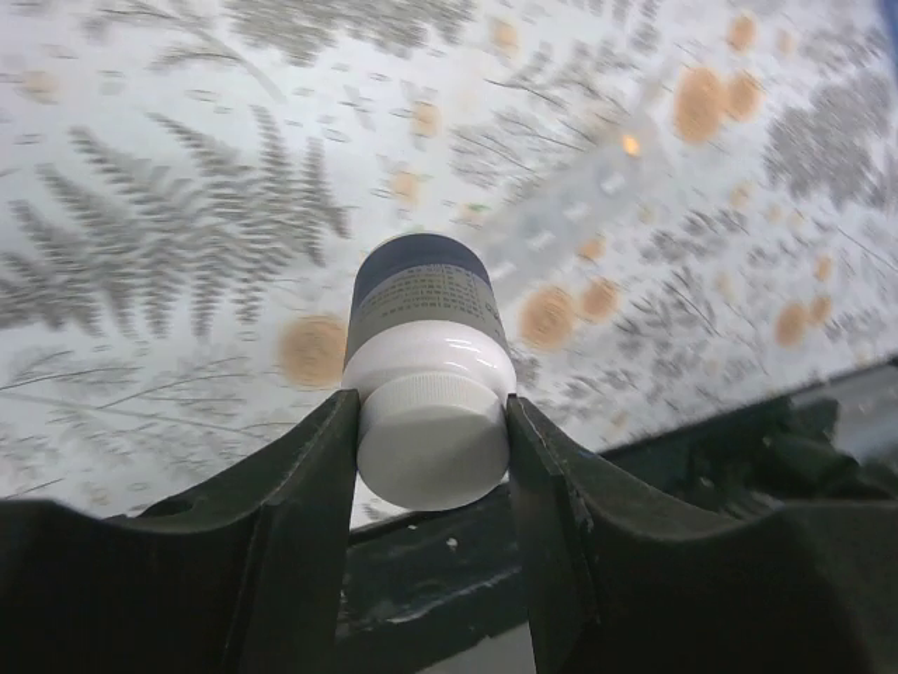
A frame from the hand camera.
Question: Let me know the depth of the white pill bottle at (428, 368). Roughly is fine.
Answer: 14 centimeters

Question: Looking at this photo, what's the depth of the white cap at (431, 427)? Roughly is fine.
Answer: 13 centimeters

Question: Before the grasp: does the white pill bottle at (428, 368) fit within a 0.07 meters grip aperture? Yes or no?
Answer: yes

